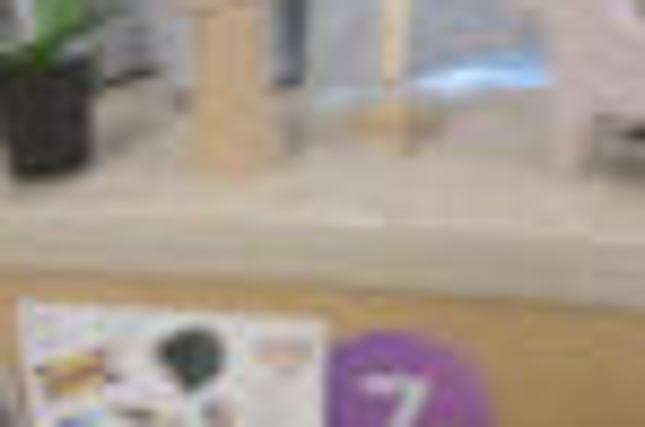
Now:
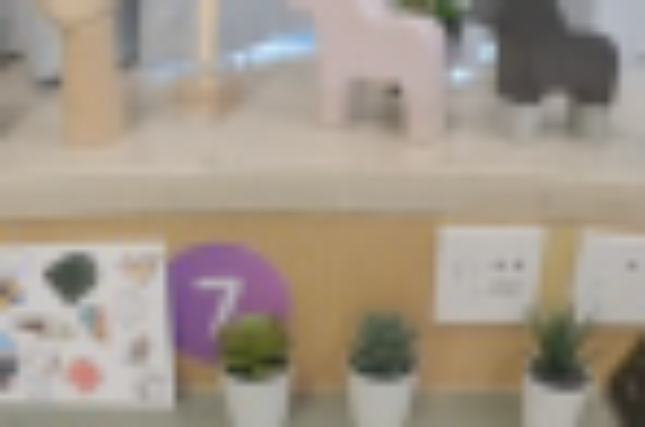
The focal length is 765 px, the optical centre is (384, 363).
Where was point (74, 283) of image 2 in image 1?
[193, 365]
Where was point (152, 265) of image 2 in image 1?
[304, 353]
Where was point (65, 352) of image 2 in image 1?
out of view
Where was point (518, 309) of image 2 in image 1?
out of view
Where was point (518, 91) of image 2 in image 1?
out of view
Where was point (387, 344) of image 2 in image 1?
out of view
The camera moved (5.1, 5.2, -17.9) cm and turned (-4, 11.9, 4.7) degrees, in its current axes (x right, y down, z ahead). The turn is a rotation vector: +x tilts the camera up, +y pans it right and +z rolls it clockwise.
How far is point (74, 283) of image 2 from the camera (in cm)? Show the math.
In image 1: (193, 365)
Lens distortion: too large to triangulate
Depth ≈ 60.7 cm
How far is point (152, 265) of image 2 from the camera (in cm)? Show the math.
In image 1: (304, 353)
Lens distortion: too large to triangulate
Depth ≈ 60.6 cm
